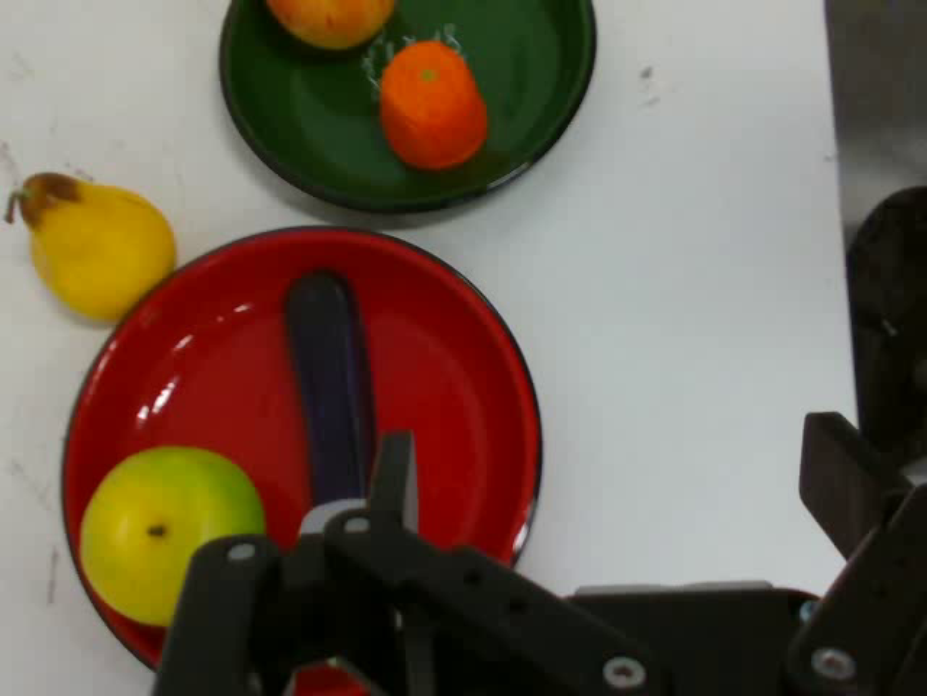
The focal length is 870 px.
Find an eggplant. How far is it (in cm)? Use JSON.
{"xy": [329, 386], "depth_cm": 44.4}
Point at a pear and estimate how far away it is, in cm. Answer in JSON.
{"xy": [94, 247], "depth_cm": 45.0}
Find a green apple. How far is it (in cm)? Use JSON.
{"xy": [167, 528], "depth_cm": 39.3}
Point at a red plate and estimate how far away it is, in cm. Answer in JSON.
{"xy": [435, 376], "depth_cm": 46.7}
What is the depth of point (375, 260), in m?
0.463
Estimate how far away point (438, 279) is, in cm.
45.4
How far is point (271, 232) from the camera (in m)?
0.464
